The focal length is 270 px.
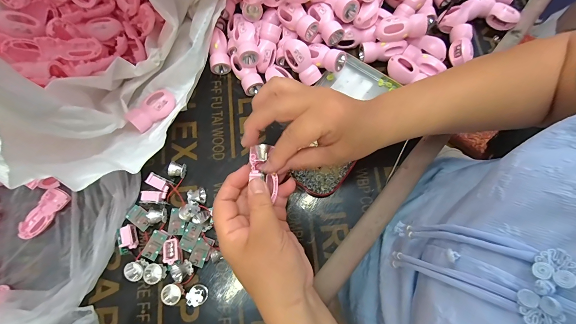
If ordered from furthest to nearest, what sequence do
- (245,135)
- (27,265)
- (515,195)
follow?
(27,265)
(245,135)
(515,195)

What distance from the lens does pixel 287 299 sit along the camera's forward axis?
0.733ft

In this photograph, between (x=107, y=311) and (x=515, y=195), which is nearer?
(x=515, y=195)

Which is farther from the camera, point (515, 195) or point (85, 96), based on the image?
point (85, 96)

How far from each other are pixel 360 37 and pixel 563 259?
13.72 inches

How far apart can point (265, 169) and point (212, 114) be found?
176 millimetres

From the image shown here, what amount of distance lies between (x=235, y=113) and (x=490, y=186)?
31.5 cm

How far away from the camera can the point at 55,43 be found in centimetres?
33.1

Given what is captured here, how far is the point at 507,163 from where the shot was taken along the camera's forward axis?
0.22 meters

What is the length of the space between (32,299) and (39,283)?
0.04 metres

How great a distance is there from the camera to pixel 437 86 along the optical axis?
0.29 meters

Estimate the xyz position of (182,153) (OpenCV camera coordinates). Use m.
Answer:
(-0.149, -0.013, 0.381)

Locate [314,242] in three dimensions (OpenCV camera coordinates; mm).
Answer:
(34, 104, 351)

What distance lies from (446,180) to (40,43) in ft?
1.75

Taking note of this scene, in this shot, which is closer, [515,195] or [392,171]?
[515,195]

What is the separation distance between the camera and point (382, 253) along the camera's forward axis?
0.34 m

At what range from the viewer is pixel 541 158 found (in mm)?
197

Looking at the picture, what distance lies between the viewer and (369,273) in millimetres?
370

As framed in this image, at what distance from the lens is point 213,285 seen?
339 millimetres

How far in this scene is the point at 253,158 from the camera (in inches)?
11.39

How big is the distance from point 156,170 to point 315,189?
220 millimetres

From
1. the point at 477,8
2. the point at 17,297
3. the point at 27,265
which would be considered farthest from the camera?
the point at 477,8

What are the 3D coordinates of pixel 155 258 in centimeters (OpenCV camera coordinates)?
(-16.3, 11.9, 33.4)
